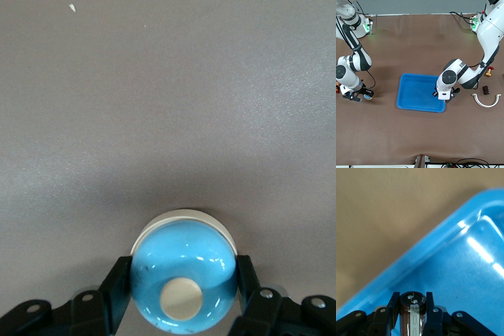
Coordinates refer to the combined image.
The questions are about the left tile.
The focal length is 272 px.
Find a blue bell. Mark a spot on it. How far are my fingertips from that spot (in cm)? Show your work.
Where the fingertips would meet: at (184, 267), depth ≈ 16.4 cm
Blue bell: at (180, 279), depth ≈ 11.9 cm
Ahead = object depth - fingertip depth = 11.9 - 16.4 = -4.5 cm
Right of the fingertips ≈ 0.2 cm
Down from the fingertips ≈ -1.1 cm
Straight-line distance = √(ahead² + right² + down²) = √((-4.5)² + 0.2² + (-1.1)²) = 4.6 cm
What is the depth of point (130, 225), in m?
0.167
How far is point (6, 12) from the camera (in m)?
0.163
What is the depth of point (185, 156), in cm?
16.1
